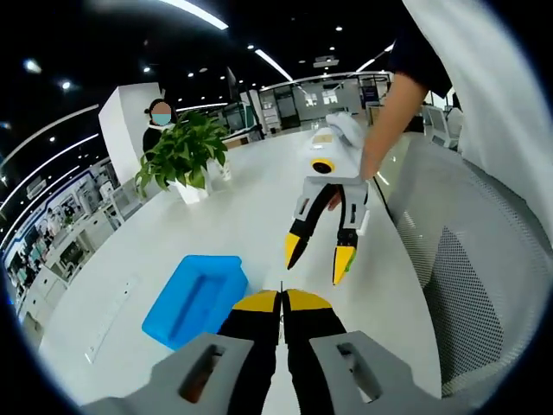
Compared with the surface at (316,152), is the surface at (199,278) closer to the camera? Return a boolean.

false

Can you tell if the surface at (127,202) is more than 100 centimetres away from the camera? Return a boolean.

true

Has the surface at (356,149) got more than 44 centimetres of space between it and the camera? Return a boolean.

false

